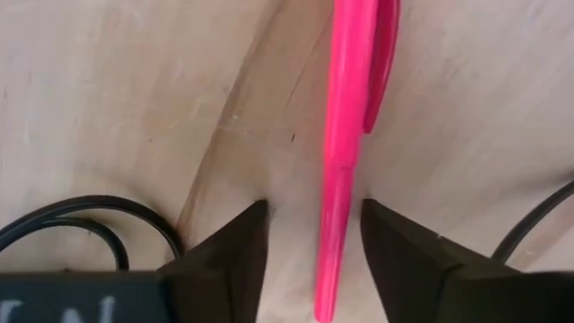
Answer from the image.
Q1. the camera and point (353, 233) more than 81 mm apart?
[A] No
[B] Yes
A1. B

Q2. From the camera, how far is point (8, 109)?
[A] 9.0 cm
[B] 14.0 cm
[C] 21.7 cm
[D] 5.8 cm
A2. A

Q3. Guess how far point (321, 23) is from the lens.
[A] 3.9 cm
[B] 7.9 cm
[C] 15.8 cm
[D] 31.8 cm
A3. B

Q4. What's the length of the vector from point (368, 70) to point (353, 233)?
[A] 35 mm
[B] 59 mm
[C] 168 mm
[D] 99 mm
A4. B

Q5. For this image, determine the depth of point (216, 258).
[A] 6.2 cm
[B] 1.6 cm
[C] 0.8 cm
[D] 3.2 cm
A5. A

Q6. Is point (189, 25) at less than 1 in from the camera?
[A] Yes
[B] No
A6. B

